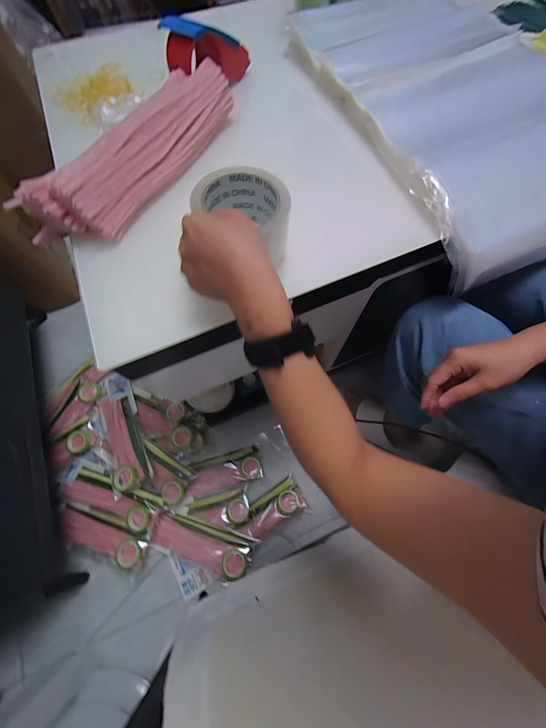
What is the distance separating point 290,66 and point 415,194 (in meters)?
0.375

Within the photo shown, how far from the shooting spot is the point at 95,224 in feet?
1.015

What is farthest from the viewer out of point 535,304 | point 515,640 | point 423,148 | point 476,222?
point 535,304

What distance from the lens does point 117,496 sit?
0.645 m

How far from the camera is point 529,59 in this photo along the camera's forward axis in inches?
16.87

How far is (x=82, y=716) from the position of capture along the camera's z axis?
51.7 centimetres

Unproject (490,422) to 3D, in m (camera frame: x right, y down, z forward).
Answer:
(0.305, 0.082, 0.366)

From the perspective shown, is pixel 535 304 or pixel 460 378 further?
pixel 535 304

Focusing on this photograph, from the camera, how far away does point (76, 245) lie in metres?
0.321

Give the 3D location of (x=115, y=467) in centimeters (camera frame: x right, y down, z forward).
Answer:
(-43.3, 28.5, 71.6)

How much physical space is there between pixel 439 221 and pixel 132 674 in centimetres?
105.7

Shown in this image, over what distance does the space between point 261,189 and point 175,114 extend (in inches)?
7.60

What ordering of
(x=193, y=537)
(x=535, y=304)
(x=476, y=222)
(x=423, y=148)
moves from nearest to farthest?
(x=476, y=222) → (x=423, y=148) → (x=535, y=304) → (x=193, y=537)

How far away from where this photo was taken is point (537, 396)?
0.334m

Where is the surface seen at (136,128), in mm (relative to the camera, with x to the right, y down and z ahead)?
(-170, -293, 325)

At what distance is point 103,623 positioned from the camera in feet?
2.078

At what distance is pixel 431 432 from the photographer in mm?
508

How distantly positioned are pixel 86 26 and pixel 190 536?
2.513 m

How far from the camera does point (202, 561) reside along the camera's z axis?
64.5cm

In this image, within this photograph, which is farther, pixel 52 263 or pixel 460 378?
pixel 52 263

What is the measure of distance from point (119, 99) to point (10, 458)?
2.327 ft

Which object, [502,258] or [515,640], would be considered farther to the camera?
[502,258]

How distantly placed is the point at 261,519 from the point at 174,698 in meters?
0.373
